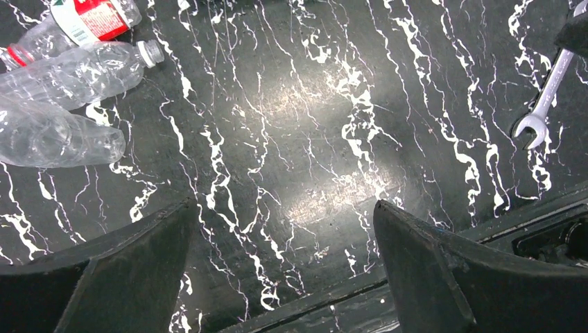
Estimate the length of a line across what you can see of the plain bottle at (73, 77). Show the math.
Actual size ≈ 17.1 cm
Edges: (19, 96), (161, 49)
Apparent size = √((161 - 19)² + (96 - 49)²) = 150 px
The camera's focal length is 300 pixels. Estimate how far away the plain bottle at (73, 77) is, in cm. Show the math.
Depth = focal length · actual size / apparent size = 300 · 17.1 / 150 = 34.2 cm
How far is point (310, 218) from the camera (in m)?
0.436
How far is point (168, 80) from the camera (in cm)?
40.7
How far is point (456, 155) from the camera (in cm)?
44.2
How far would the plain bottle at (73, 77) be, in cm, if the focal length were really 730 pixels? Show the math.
Depth = focal length · actual size / apparent size = 730 · 17.1 / 150 = 83.2 cm
